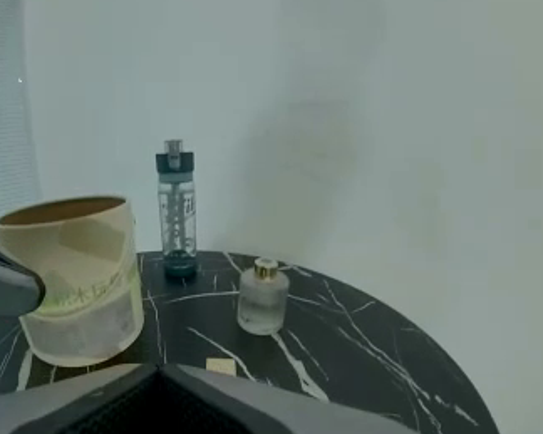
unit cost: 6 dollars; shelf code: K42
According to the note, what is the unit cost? 6 dollars
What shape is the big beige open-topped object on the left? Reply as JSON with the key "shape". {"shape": "cylinder"}
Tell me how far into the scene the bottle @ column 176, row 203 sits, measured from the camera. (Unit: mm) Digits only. 427
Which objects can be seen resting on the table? Beige cylindrical container, water bottle, small gold-capped bottle, small beige block
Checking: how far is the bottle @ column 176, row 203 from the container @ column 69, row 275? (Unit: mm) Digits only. 259
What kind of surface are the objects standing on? A black marble-patterned tabletop
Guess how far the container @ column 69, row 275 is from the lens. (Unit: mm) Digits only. 182
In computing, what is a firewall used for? A firewall monitors network traffic and blocks connections that aren't allowed.
